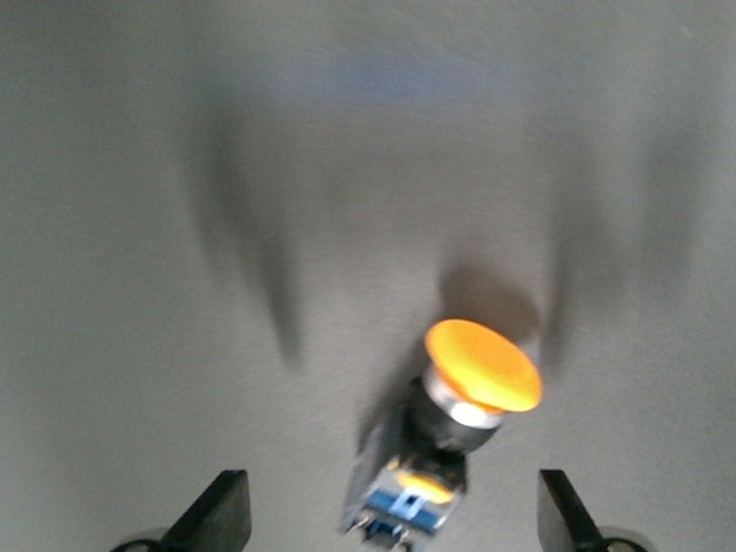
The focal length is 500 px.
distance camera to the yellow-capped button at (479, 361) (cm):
15.0
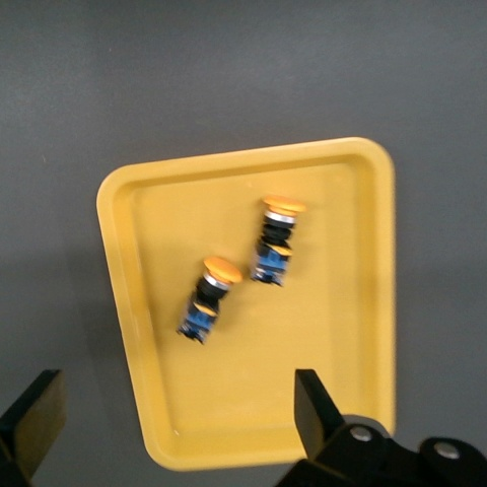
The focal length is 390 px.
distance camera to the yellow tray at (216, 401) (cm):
43.9
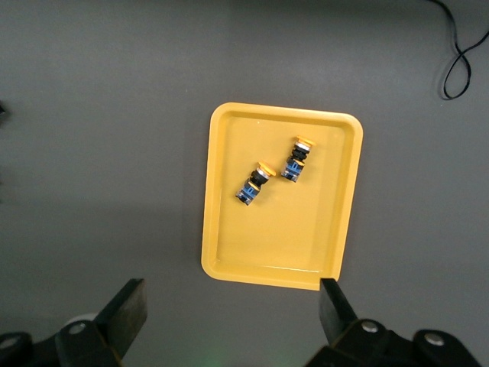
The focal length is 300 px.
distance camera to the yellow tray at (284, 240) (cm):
57.9
